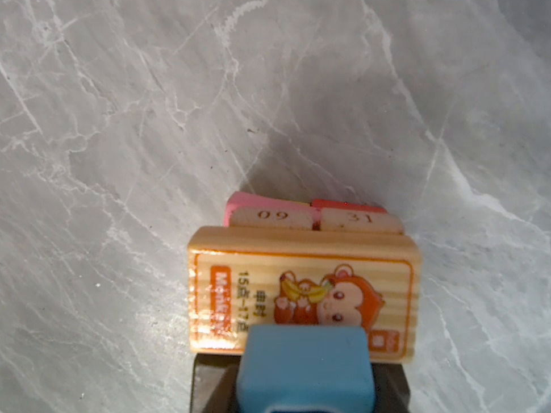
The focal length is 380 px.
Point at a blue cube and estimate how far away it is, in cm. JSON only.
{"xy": [304, 373], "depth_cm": 8.2}
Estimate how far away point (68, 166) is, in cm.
15.6
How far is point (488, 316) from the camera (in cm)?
16.3
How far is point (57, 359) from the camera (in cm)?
17.2
